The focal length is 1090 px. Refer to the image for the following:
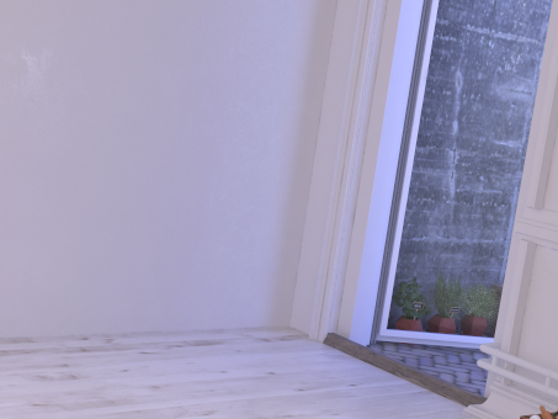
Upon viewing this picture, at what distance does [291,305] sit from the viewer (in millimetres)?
5156

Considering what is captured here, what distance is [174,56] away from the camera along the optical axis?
179 inches

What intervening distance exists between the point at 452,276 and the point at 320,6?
4.53 ft

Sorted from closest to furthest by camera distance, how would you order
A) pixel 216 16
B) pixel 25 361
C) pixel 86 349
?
pixel 25 361, pixel 86 349, pixel 216 16

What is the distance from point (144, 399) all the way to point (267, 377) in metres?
0.63

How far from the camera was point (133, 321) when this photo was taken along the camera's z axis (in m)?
4.66

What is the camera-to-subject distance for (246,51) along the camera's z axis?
4.74 meters

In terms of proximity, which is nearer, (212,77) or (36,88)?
(36,88)

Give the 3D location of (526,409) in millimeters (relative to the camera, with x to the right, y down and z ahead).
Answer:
(922, 746, 4000)

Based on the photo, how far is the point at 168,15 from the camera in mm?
4484

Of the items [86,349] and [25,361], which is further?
[86,349]

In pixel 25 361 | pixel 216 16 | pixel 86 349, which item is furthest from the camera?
pixel 216 16

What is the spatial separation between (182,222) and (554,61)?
172cm

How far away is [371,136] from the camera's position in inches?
190

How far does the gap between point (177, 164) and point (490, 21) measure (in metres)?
1.55

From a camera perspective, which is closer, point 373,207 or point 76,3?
point 76,3

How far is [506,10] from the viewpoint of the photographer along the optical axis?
491cm

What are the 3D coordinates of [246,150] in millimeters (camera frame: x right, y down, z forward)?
(-138, -257, 4839)

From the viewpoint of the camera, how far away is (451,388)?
431cm

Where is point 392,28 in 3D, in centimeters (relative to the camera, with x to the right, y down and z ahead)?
(49, -79, 475)

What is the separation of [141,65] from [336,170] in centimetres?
100

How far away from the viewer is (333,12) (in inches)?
196

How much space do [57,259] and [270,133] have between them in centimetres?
111
